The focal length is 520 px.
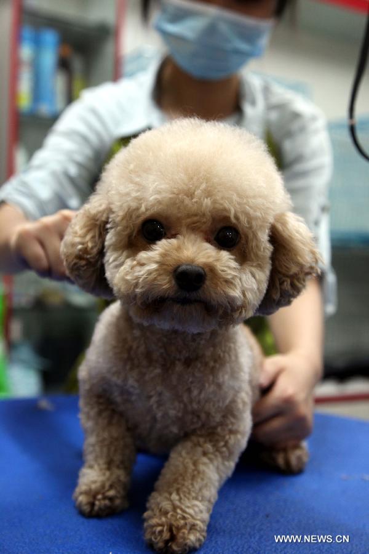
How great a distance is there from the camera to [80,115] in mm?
1062

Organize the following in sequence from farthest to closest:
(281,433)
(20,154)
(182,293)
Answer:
(20,154), (281,433), (182,293)

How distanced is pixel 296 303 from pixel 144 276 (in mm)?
531

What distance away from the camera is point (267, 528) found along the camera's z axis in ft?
2.00

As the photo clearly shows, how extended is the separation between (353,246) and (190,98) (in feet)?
4.04

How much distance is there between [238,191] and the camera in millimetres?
506

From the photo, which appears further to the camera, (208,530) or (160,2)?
(160,2)

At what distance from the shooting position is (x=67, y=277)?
65 cm

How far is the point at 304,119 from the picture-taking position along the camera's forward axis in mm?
1065

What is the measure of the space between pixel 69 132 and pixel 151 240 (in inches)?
23.9

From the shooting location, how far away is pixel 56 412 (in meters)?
1.00

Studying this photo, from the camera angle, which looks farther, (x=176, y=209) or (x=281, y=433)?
(x=281, y=433)

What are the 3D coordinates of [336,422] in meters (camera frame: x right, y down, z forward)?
(0.31, 0.29, 1.05)

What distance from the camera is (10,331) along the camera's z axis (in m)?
1.82

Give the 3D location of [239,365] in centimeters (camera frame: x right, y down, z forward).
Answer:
(6, 10, 61)

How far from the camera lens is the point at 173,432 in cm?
60

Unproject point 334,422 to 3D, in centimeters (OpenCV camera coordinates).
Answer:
(30, 29, 105)

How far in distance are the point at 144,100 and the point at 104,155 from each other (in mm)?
151

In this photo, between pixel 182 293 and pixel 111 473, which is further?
pixel 111 473

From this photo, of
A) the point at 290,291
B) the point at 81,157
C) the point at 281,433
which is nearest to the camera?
the point at 290,291

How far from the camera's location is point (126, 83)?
1162mm

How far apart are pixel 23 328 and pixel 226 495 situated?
1402 mm

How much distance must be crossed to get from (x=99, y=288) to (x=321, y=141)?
0.68 metres
